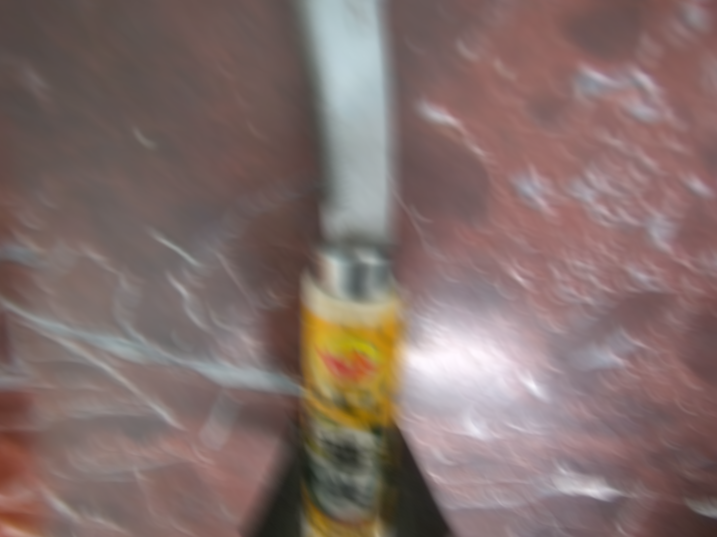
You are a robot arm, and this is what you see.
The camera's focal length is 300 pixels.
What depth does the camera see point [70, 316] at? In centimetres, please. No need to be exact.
Somewhere near 8 cm.

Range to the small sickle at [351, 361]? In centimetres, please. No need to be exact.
I'd estimate 6 cm.

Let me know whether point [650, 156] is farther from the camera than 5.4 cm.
Yep.

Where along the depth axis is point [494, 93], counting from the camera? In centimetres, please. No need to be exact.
Approximately 6 cm.

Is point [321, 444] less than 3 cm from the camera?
Nope.

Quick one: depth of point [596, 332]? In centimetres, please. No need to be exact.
Its depth is about 9 cm.

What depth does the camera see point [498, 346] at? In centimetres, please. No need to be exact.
9 cm or so.

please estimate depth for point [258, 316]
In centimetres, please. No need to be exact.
It's about 8 cm away.

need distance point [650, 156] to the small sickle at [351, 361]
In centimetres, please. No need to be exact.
8 cm or so.

